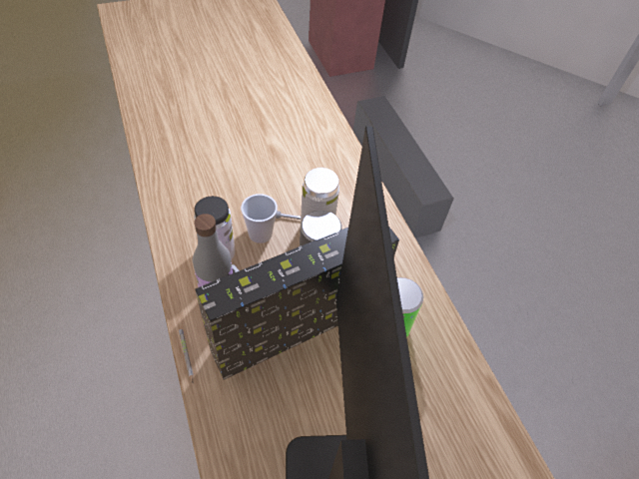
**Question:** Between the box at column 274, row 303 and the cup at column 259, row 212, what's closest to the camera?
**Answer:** The box is closer.

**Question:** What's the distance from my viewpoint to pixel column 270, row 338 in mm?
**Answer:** Roughly 825 mm.

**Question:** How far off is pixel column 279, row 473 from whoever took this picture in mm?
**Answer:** Its depth is about 776 mm.

